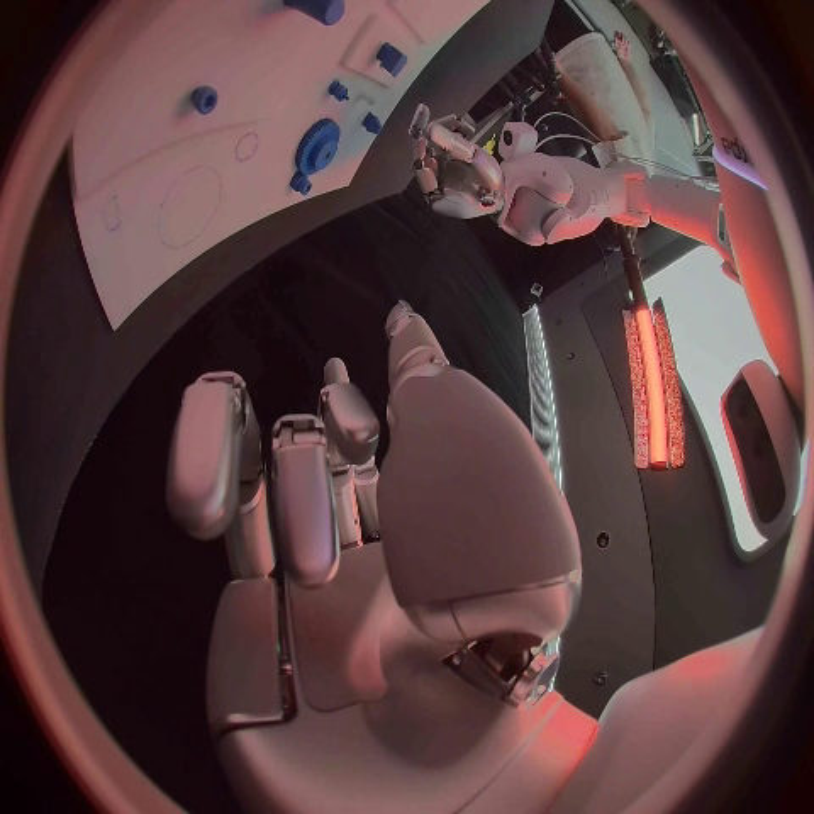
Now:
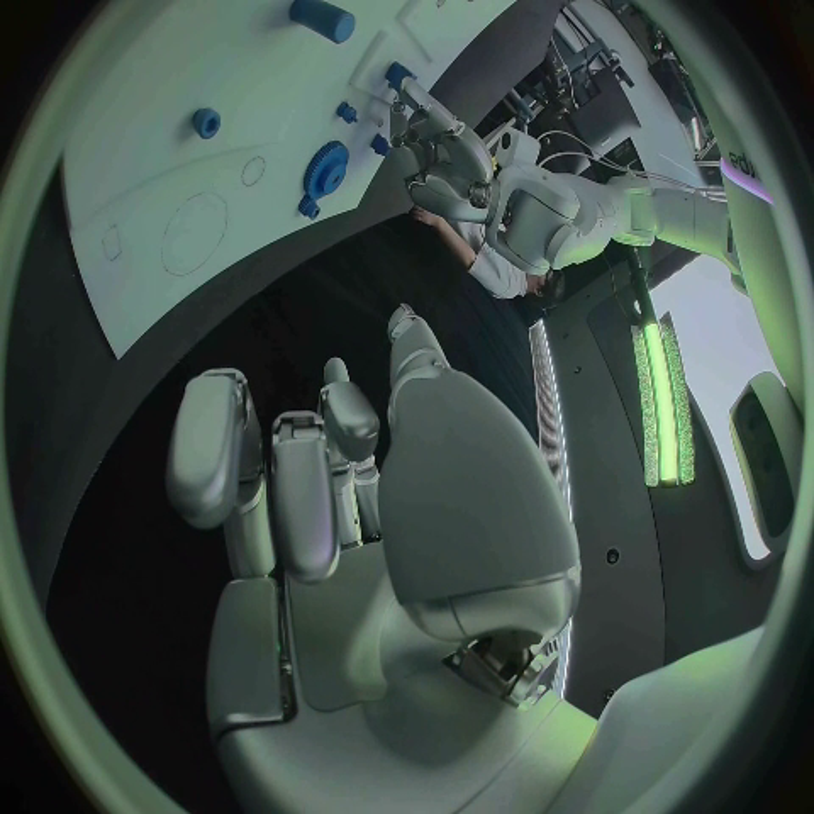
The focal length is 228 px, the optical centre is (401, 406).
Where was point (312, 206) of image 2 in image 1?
[304, 181]
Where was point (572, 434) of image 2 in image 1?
[564, 419]
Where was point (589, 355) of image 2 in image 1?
[582, 341]
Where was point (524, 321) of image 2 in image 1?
[518, 306]
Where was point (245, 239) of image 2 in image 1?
[238, 214]
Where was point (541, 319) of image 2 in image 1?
[535, 305]
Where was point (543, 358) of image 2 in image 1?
[536, 342]
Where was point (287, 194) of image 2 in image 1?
[279, 169]
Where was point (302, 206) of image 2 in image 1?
[294, 181]
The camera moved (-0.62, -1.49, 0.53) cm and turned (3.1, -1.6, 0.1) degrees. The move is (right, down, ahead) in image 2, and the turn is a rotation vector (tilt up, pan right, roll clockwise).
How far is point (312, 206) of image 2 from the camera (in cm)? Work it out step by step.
Same point in image 1: (304, 181)
Lens distortion: too large to triangulate
Estimated depth ≈ 22.0 cm
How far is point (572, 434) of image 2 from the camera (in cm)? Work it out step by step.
Same point in image 1: (564, 419)
Lens distortion: too large to triangulate
Estimated depth ≈ 133.0 cm
